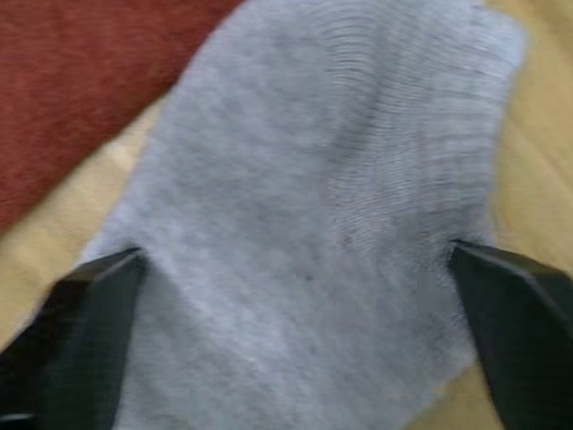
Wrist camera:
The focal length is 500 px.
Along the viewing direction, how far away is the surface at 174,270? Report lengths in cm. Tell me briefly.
The distance between the lens and the surface at 174,270 is 10.6cm.
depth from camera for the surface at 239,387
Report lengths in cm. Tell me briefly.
The depth of the surface at 239,387 is 10.8cm.
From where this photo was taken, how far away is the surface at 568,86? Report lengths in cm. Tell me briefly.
The estimated depth of the surface at 568,86 from the camera is 12.7cm.
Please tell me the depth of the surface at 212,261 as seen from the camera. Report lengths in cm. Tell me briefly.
The camera sees the surface at 212,261 at a depth of 10.8cm.
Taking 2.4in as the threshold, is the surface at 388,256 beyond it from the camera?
Yes
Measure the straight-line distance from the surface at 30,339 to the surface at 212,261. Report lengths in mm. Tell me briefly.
From the surface at 30,339 to the surface at 212,261 it is 46mm.
